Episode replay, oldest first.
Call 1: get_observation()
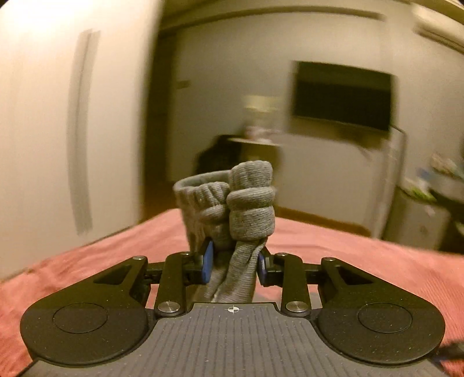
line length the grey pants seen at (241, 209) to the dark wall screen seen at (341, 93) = 78.2 in
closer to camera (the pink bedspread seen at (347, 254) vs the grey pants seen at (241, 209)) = The grey pants
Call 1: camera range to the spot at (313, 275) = 3.6 in
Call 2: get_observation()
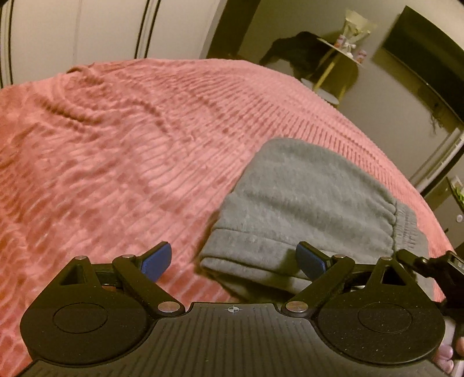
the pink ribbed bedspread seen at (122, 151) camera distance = 9.3 in
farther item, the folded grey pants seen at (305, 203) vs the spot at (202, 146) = The spot at (202, 146)
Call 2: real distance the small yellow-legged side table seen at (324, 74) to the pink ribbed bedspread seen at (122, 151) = 64.8 in
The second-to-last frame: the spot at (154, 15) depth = 42.6 in
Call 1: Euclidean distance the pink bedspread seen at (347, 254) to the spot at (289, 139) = 62.4 in
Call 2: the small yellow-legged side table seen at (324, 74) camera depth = 54.2 in
